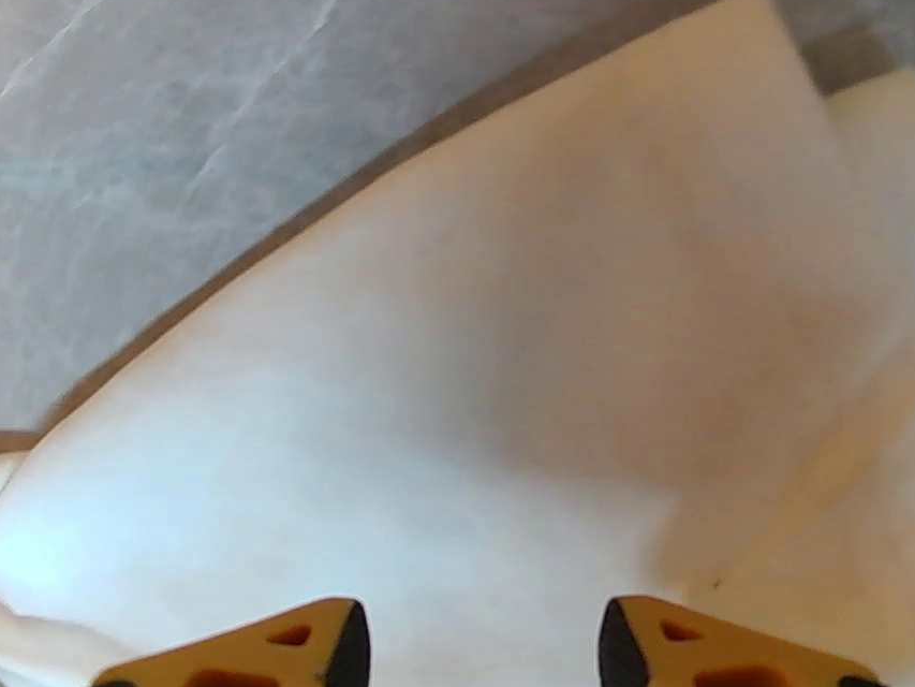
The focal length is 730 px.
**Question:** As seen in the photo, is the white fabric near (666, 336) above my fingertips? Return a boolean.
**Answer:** True.

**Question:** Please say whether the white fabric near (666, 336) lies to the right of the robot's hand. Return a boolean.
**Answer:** true

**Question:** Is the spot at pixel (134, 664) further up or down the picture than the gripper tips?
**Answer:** The spot at pixel (134, 664) is further down in the picture.

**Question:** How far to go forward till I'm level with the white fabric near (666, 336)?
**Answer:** 26 mm from the fingertips.

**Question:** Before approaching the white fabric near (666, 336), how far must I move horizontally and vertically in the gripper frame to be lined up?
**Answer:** It's 26 mm right and 27 mm up.

